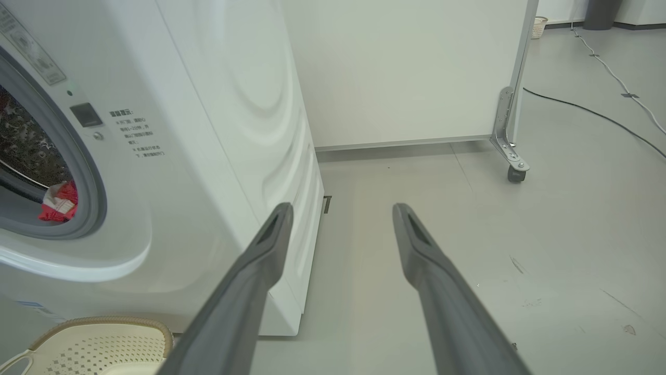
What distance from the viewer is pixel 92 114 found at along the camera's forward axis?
0.773 feet

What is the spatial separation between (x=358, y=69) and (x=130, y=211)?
2.316 feet

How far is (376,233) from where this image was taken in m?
0.715

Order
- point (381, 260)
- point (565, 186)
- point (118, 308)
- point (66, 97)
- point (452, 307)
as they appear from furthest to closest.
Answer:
point (565, 186), point (381, 260), point (118, 308), point (66, 97), point (452, 307)

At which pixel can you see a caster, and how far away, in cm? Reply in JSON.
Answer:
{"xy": [515, 174], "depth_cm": 75.2}

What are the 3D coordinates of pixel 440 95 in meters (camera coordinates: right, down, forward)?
(0.352, -0.350, 0.796)

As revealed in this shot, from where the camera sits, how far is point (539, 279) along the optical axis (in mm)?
539

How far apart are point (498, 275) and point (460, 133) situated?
51.4 centimetres

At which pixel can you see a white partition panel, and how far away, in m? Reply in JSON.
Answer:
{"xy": [406, 67], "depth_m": 0.757}

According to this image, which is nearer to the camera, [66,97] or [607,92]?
[66,97]

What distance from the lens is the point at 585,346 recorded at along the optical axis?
0.426 metres

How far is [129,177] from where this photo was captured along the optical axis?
0.283 meters

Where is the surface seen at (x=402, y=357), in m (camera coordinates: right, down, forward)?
(0.138, 0.283, 0.469)

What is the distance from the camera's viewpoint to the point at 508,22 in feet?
2.164

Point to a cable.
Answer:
(604, 116)

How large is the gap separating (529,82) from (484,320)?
1879 millimetres

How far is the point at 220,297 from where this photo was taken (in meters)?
0.069

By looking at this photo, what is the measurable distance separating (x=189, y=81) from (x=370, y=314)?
1.679 ft

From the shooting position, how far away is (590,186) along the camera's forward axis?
0.718 metres

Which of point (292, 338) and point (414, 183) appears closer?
point (292, 338)
